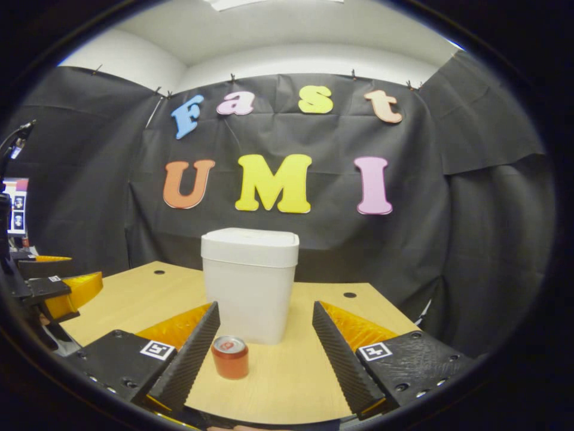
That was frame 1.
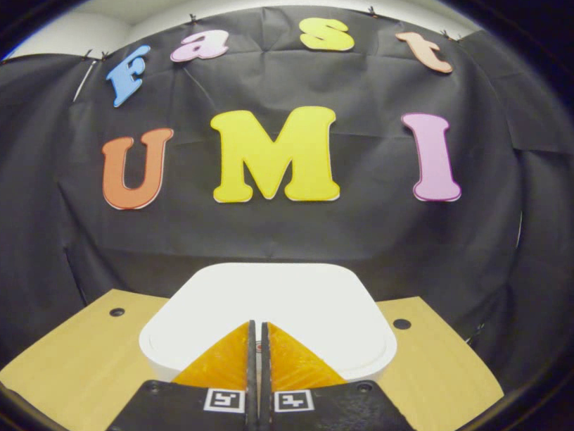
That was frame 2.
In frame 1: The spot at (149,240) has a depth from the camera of 91.0cm.
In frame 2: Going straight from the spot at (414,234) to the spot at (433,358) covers 39.6cm.
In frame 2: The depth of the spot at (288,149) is 60.3cm.
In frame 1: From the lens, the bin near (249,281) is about 34.6cm away.
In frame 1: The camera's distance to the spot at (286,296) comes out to 35.4cm.
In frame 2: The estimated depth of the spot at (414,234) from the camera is 58.9cm.
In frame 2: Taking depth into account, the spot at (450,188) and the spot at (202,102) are 81.6cm apart.
